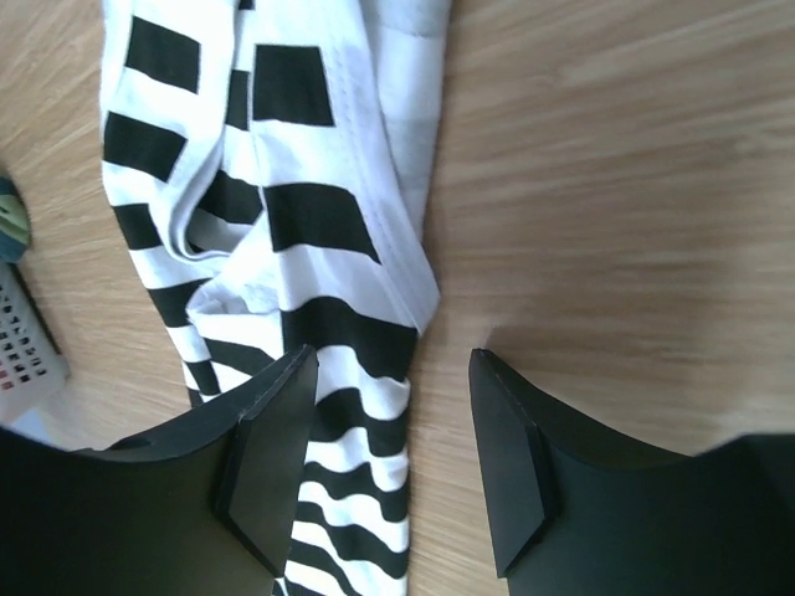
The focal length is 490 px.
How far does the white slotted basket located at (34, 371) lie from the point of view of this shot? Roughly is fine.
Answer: I'd say 42 cm.
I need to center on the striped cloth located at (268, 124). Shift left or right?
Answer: I'm going with left.
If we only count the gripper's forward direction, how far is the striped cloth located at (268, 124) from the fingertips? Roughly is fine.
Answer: 4 cm more.
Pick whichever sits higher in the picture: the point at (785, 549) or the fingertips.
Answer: In the picture, the fingertips appear higher than the point at (785, 549).
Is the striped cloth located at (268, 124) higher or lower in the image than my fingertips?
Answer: In the image, the striped cloth located at (268, 124) appears higher than the fingertips.
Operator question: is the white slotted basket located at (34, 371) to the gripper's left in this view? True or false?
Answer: true
